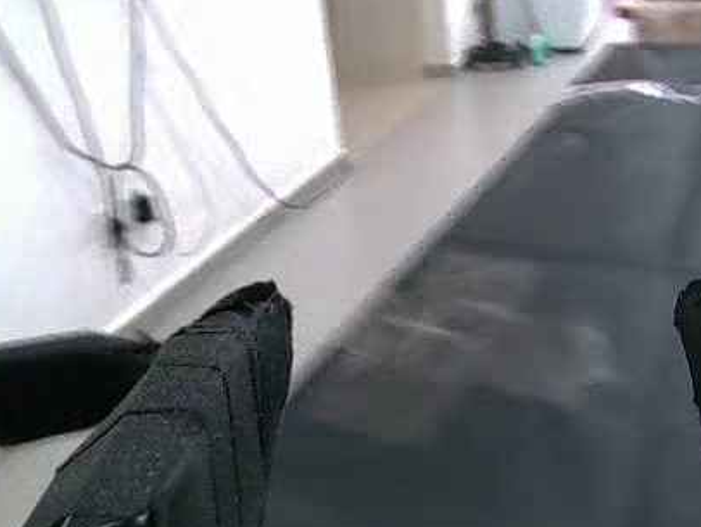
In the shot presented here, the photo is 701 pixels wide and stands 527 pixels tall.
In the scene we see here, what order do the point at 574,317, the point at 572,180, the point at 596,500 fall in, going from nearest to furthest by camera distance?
the point at 596,500 → the point at 574,317 → the point at 572,180

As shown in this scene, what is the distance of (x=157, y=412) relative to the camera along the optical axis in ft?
0.240

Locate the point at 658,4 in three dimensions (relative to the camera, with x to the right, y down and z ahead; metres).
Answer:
(0.496, -0.418, 1.056)

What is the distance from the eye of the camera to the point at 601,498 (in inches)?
9.29

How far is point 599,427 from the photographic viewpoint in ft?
0.867

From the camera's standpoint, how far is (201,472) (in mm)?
70

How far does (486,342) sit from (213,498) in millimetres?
262

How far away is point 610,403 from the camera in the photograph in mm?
276

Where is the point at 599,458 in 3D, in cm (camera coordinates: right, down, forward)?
(9.3, 7.2, 25.2)

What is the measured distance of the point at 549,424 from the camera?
27.0 centimetres

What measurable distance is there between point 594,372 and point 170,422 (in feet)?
0.841

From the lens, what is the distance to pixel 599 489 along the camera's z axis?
0.240 m

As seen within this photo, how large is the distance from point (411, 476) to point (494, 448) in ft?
0.111

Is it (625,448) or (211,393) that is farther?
(625,448)

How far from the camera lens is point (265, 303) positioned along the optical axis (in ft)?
0.332

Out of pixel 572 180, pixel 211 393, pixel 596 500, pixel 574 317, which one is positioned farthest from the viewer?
pixel 572 180

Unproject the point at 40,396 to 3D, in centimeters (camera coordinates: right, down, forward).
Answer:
(-7.8, 3.3, 18.6)

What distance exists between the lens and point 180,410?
7.3 centimetres

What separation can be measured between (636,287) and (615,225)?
0.071 meters

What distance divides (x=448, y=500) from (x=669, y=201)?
10.92 inches

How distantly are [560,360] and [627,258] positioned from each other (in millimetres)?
102

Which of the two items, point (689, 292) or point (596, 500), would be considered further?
point (596, 500)

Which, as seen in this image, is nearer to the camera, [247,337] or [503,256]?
[247,337]
